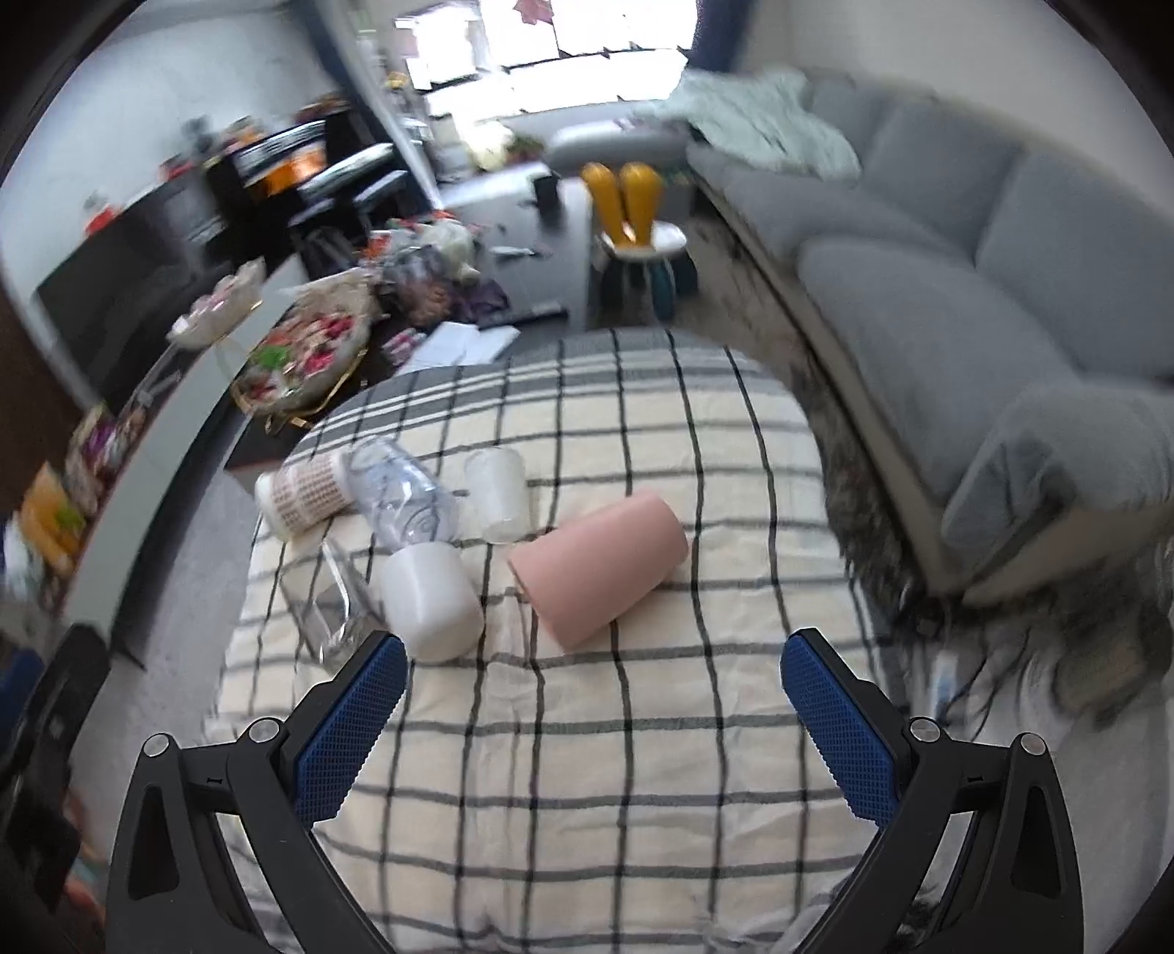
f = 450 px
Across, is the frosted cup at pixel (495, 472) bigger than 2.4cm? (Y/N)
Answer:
Y
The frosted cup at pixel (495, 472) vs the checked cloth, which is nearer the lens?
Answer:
The checked cloth
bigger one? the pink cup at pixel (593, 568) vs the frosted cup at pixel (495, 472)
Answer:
The pink cup
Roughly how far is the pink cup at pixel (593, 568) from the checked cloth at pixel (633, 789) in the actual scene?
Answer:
14.6cm
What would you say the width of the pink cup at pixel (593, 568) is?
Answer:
6.6cm
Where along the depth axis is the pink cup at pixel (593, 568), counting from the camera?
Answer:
27.2cm
